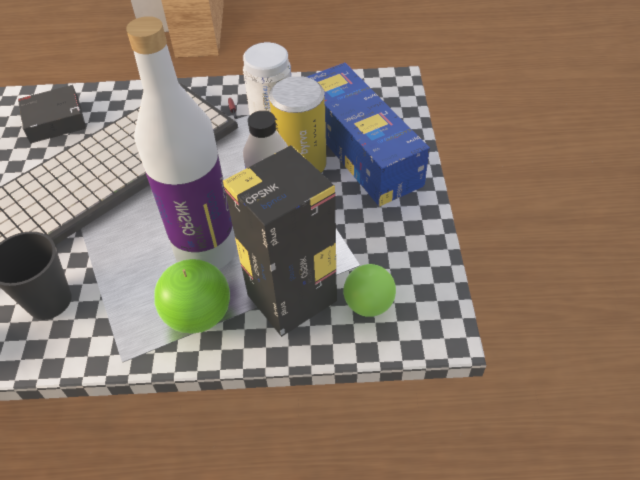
distance camera the ball at (369, 290)
66.0 cm
Please report the distance between the lens and the box at (371, 137).
78.1 cm
Guess how far the point at (492, 109) is from the lens.
218.9 cm
What is the depth value of the point at (333, 83)?
84.9 cm
Any idea how far the cup at (25, 264) is from the ball at (369, 290)?
38.3 cm
